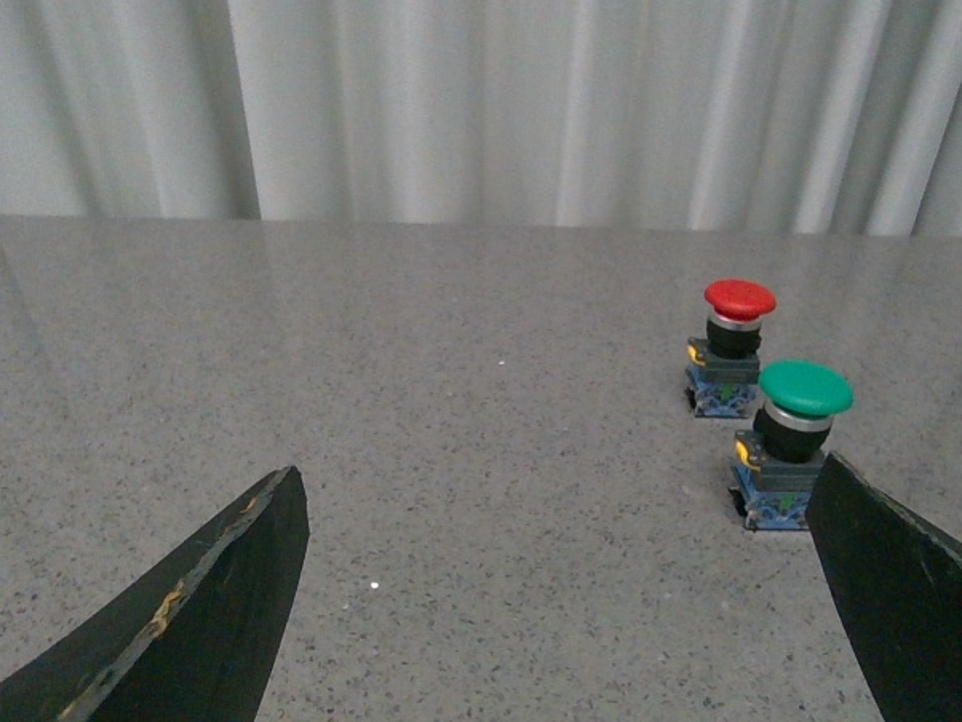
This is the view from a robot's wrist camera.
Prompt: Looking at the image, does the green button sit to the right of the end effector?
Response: Yes.

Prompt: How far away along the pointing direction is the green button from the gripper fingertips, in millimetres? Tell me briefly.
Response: Around 151 mm forward.

